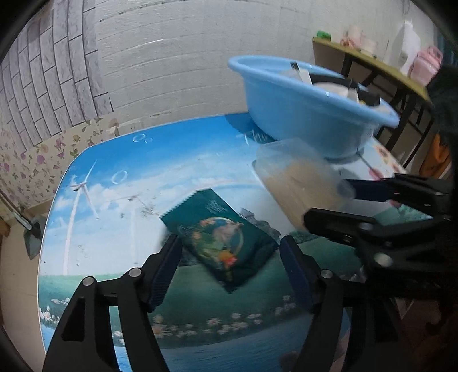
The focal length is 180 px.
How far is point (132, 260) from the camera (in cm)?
11.8
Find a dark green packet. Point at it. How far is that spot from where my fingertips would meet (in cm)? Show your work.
Where the fingertips would meet: pixel (229, 237), depth ~ 13.1 cm
Dark green packet: pixel (231, 247), depth ~ 12.7 cm
Forward = object depth - fingertip depth = 12.7 - 13.1 = -0.4 cm
Right of the fingertips ~ 0.1 cm
Down from the fingertips ~ 0.7 cm
Total distance = sqrt(forward**2 + right**2 + down**2) = sqrt((-0.4)**2 + 0.1**2 + 0.7**2) = 0.8 cm
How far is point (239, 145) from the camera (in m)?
0.213
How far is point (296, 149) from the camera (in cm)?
17.0
